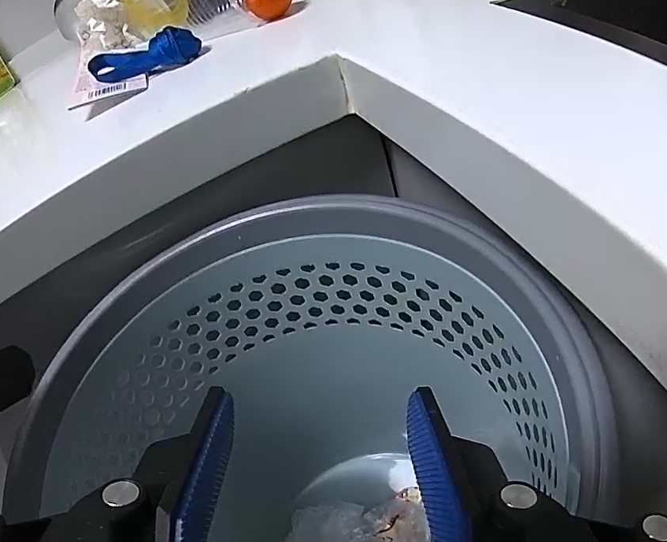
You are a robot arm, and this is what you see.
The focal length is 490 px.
Q1. Report the point-to-point distance between the round grey perforated plastic bin at column 317, row 258 and the white stone corner countertop at column 474, row 53. [centimeters] Answer in JSON.
A1. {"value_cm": 13.5}

Q2. Distance, pixel column 469, row 92 to pixel column 173, row 102? [centimeters] Answer in JSON.
A2. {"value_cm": 15.9}

Q3. So how far away from us is the white stone corner countertop at column 474, row 53 in this picture? [centimeters] Answer in JSON.
A3. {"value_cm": 18.7}

Q4. How much is the distance from pixel column 96, row 399 to pixel column 513, row 72? [centimeters] Answer in JSON.
A4. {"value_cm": 26.2}

